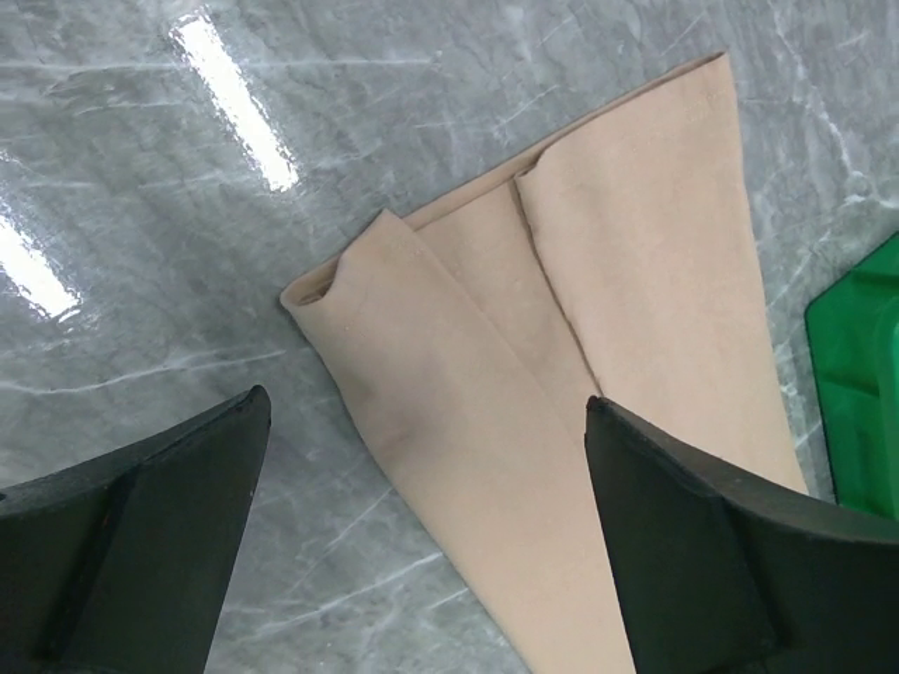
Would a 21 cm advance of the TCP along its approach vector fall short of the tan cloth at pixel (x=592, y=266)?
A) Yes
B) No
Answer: B) No
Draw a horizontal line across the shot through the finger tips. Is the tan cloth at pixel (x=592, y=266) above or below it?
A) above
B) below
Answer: A) above
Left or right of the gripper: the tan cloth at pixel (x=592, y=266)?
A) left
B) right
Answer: B) right
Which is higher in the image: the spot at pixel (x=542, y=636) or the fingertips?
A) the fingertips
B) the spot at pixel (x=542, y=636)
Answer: A) the fingertips
